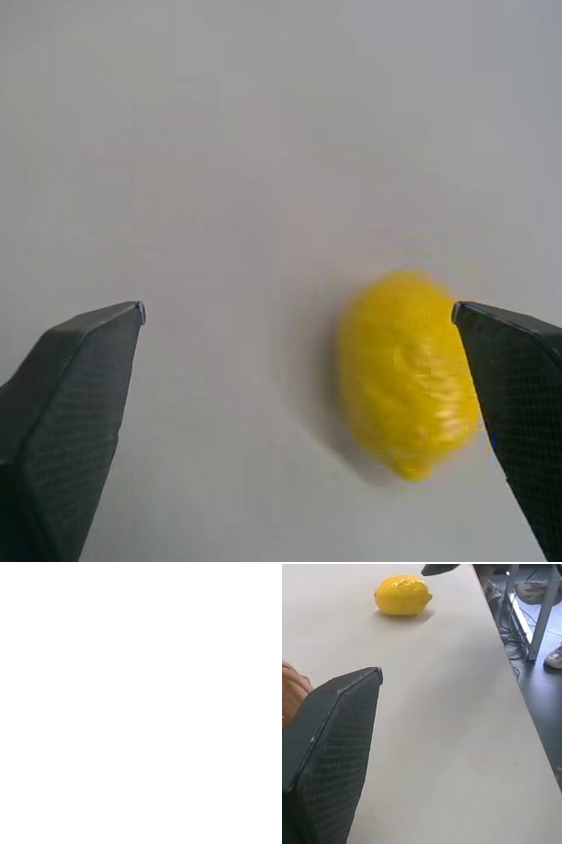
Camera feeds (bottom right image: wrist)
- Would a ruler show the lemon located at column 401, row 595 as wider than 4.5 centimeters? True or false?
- true
